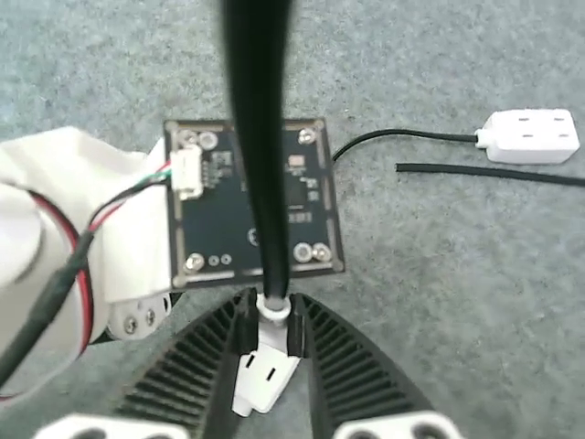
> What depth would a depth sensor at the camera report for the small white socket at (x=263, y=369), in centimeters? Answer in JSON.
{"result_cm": 20.2}
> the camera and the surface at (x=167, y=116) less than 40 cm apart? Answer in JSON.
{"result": true}
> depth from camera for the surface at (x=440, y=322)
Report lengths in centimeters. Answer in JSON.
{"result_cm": 22.8}
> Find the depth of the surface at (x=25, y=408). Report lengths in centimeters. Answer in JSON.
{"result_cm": 21.0}
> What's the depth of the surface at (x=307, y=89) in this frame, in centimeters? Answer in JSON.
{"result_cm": 27.1}
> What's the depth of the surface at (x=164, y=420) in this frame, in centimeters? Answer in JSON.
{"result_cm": 7.6}
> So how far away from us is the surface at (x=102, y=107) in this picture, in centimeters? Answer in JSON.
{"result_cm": 26.3}
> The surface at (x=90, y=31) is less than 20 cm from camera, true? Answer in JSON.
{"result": false}
